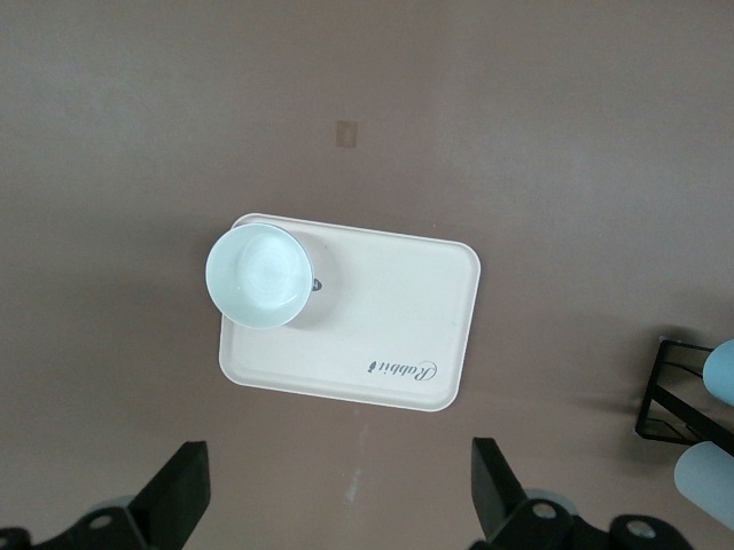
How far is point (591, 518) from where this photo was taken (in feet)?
1.985

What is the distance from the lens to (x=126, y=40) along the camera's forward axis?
0.511m

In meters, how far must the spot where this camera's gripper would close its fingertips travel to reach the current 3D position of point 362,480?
0.487

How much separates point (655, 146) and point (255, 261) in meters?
0.491

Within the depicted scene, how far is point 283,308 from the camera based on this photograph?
0.527m

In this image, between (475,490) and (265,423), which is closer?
(475,490)

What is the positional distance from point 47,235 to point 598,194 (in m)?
0.681

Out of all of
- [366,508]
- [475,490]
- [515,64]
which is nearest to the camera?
[475,490]

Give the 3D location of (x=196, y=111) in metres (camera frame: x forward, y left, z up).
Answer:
(0.523, 0.206, 0.199)

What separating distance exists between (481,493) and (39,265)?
2.062 ft

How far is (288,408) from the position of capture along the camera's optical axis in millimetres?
587

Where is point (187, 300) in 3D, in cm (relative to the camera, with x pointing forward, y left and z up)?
(56.4, 23.3, -2.6)

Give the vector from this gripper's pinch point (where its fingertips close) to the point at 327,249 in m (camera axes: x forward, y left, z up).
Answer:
(0.382, 0.043, 0.100)

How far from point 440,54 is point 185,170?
1.085 feet

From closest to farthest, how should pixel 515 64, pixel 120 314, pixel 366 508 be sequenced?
pixel 515 64, pixel 120 314, pixel 366 508

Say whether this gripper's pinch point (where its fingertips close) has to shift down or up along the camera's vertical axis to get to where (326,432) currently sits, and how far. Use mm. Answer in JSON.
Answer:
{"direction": "down", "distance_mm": 141}

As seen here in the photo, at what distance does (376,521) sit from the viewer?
24.16 inches

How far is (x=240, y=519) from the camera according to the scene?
61.8 centimetres

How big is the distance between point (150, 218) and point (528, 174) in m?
0.462

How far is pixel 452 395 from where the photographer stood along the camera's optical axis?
0.577 meters

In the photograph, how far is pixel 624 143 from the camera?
0.518 meters

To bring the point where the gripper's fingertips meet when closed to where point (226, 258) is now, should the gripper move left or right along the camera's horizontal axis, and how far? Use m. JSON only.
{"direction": "left", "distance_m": 0.154}

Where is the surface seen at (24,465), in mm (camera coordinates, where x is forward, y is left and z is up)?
(611, 479, -258)

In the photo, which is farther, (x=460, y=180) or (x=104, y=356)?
(x=104, y=356)

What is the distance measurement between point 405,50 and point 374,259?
243 millimetres

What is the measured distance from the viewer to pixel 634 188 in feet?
1.729
